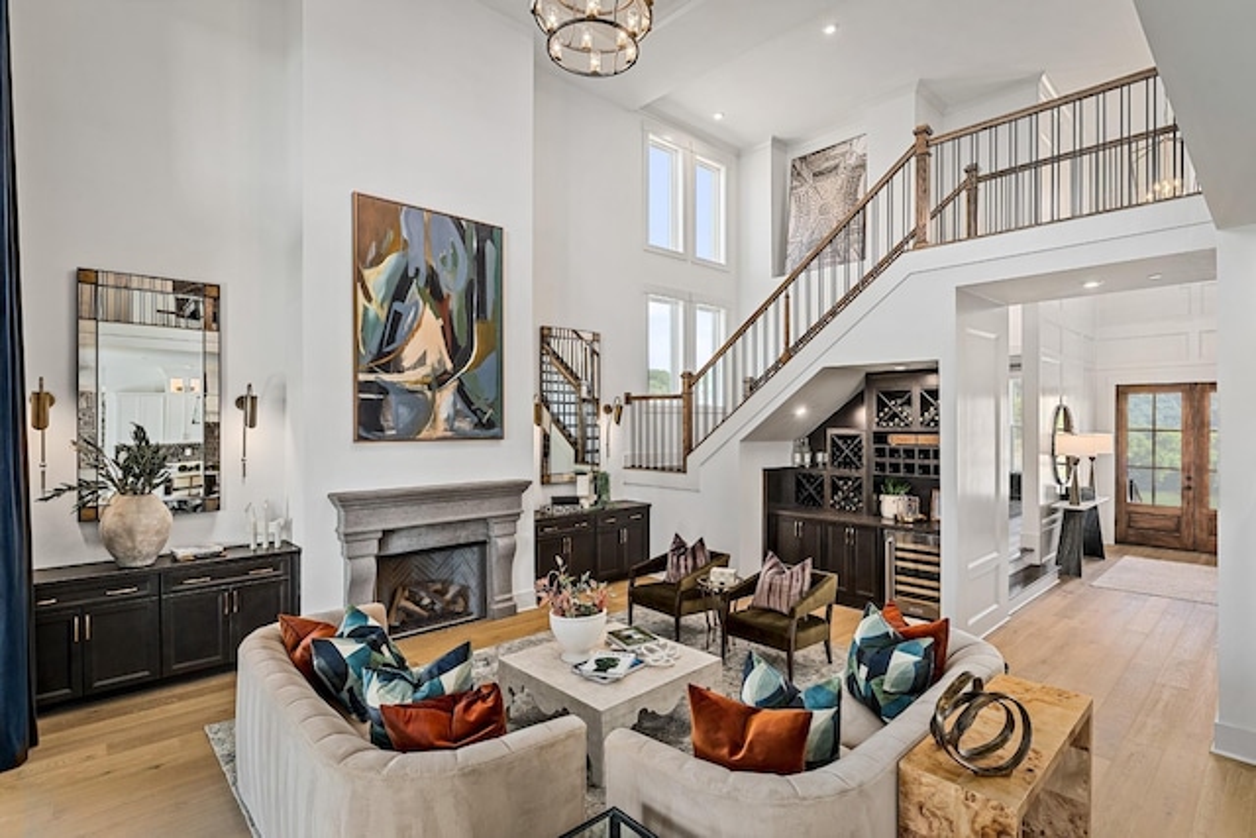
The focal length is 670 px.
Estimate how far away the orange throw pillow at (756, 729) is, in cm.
211.3
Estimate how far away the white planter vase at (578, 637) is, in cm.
378.1
